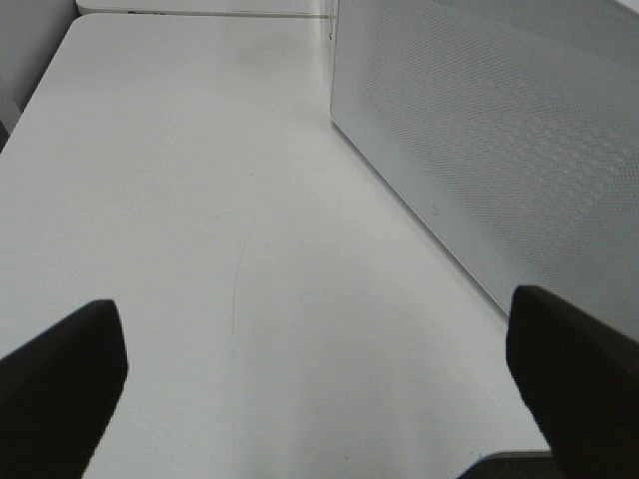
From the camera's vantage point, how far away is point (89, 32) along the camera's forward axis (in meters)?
0.667

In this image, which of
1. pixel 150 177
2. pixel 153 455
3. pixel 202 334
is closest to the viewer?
pixel 153 455

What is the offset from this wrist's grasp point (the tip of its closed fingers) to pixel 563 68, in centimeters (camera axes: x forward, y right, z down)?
(15.5, 13.7, -11.5)

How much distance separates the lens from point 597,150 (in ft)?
0.902

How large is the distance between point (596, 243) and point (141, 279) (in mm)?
339

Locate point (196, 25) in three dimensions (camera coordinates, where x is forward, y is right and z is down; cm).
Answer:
(68.6, -16.8, -26.6)

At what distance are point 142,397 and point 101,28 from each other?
53.0cm

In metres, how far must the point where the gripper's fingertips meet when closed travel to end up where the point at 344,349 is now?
0.269

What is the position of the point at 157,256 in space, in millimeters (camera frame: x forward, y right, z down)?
(432, -140, 34)

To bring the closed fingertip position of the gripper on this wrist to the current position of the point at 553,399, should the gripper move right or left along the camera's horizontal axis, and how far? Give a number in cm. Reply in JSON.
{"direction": "right", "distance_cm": 4.9}

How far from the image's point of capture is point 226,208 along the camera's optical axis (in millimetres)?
471

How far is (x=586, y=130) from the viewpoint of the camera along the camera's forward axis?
27.7 cm

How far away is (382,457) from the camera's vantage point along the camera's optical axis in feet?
1.087

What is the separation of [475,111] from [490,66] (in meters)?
0.035

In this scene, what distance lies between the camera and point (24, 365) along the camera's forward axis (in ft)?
0.287

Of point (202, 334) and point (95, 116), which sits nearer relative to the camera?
point (202, 334)

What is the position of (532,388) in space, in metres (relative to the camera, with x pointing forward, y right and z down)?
(0.112, 0.048, 0.038)

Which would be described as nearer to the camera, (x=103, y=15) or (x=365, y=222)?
(x=365, y=222)

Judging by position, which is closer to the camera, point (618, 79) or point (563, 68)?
point (618, 79)

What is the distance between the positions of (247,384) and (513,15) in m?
0.300

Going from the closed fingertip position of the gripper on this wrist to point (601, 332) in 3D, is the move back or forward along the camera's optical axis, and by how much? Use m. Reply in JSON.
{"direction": "back", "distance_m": 0.026}

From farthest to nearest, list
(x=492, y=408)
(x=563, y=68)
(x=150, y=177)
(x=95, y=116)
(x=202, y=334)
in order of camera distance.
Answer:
(x=95, y=116), (x=150, y=177), (x=202, y=334), (x=492, y=408), (x=563, y=68)

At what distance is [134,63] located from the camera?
62.4 centimetres

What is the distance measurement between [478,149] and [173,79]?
401 millimetres

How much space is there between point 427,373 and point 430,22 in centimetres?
25.7

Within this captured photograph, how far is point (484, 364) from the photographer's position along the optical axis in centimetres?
37.6

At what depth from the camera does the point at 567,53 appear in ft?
0.887
